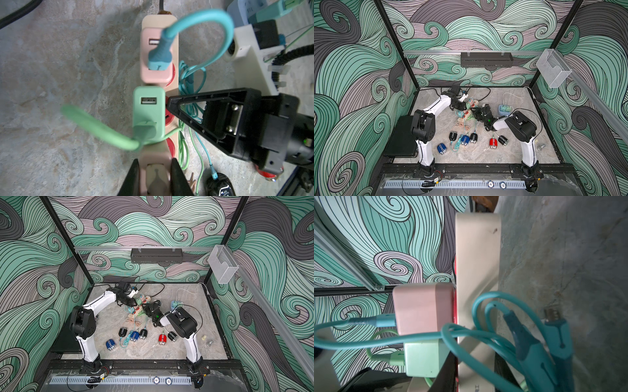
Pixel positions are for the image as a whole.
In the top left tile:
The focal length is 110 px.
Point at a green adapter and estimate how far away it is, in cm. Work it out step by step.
Position in the image: (149, 112)
Opposite edges: (132, 115), (165, 115)
Size in the image = 165 - 132 = 33 px
Actual size ≈ 2.6 cm
Depth = focal length · actual size / size in the image = 110 · 2.6 / 33 = 8.7 cm
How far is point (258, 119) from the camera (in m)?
0.104
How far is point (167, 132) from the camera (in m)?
0.142
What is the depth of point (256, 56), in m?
0.124
